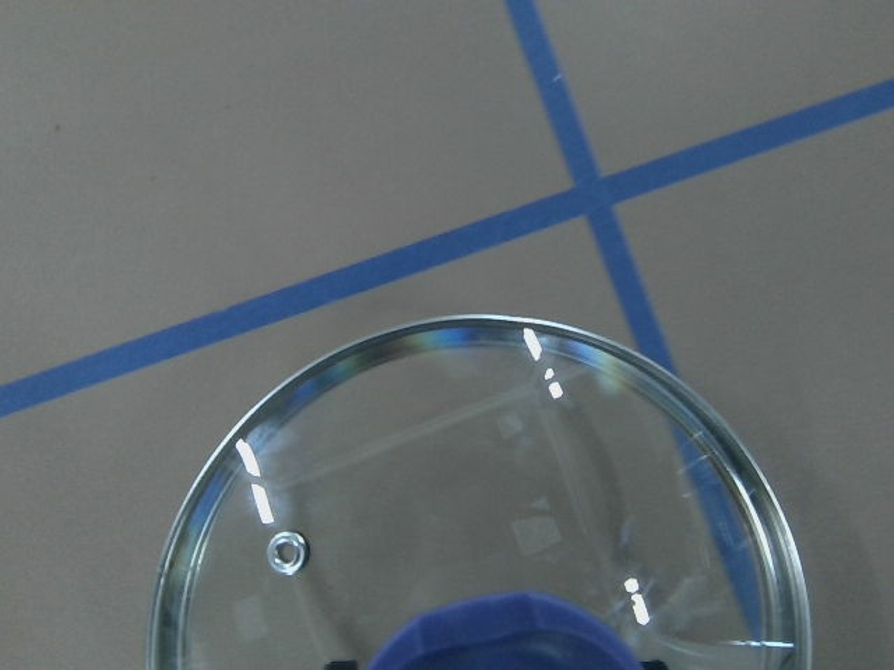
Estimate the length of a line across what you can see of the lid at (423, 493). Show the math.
Physical size ≈ 17.3 cm
Edges: (190, 493), (770, 493)
Size in the image = 770 − 190 = 580 px
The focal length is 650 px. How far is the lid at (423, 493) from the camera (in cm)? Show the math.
Distance from the camera = focal length × physical size ÷ size in the image = 650 × 17.3 ÷ 580 = 19.4 cm
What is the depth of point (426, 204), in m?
0.22
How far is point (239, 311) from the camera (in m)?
0.22
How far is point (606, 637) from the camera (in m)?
0.16
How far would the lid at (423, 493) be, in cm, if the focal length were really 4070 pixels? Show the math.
Distance from the camera = focal length × physical size ÷ size in the image = 4070 × 17.3 ÷ 580 = 121.4 cm
